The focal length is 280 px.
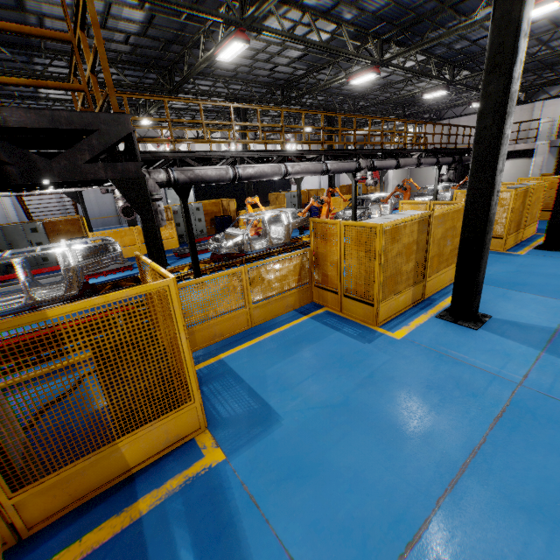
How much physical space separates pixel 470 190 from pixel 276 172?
591 cm

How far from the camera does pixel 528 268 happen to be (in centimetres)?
875

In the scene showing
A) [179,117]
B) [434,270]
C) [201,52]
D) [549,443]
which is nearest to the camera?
[549,443]

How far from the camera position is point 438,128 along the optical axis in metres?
32.2

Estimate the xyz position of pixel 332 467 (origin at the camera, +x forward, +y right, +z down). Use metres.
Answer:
(3.27, 0.61, 2.19)

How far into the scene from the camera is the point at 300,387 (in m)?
4.57

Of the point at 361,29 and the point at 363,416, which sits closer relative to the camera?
the point at 363,416

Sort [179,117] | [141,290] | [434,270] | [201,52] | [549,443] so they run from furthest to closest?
[179,117], [201,52], [434,270], [549,443], [141,290]

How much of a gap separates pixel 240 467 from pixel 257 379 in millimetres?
1571

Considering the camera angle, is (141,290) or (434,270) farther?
(434,270)

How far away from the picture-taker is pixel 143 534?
2787 mm

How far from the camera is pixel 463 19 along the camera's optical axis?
12352 mm

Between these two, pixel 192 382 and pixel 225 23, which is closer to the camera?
pixel 192 382

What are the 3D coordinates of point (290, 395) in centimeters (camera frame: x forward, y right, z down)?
(442, 16, 182)

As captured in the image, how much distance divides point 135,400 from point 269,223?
11.2m

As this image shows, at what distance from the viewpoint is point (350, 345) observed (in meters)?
5.57

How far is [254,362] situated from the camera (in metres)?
5.28

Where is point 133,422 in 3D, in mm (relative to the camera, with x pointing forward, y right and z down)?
(3283, -1719, 1667)

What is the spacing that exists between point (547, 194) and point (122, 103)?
27.2m

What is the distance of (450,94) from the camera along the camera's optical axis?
24.9 metres

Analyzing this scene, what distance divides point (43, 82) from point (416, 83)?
991 inches

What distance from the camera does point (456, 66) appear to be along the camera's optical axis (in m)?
17.6

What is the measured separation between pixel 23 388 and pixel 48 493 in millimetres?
3153
